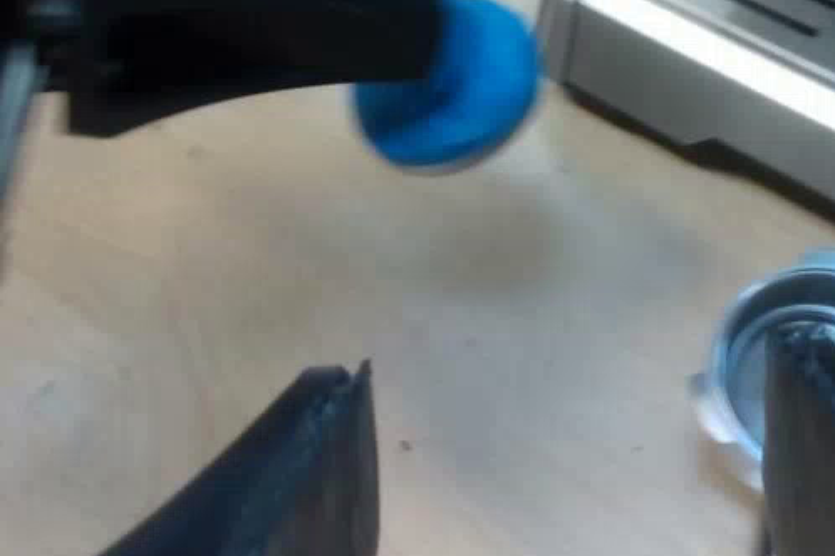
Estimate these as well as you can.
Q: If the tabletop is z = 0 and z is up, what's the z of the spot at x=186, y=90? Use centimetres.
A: approx. 15.0 cm
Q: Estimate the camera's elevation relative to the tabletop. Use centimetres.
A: approx. 30.7 cm
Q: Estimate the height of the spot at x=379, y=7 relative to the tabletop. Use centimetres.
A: approx. 16.1 cm
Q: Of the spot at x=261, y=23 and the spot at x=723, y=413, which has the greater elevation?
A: the spot at x=261, y=23
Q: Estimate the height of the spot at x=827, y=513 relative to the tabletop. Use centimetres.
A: approx. 20.7 cm
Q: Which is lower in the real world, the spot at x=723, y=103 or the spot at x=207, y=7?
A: the spot at x=723, y=103
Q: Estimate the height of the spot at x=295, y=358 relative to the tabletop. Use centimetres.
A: approx. 0.0 cm
